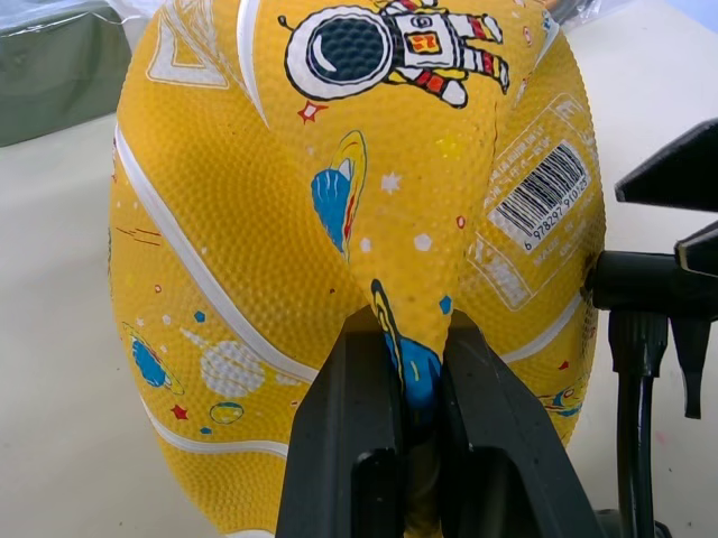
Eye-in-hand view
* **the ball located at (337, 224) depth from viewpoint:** 7.1 cm
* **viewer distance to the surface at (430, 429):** 6.7 cm
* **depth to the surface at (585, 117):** 12.3 cm
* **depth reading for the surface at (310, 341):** 10.1 cm
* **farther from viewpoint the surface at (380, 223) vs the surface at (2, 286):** The surface at (2, 286)
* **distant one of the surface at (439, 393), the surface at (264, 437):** The surface at (264, 437)
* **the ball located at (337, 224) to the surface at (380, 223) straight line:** 0.8 cm
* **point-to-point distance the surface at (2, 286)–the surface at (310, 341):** 20.5 cm
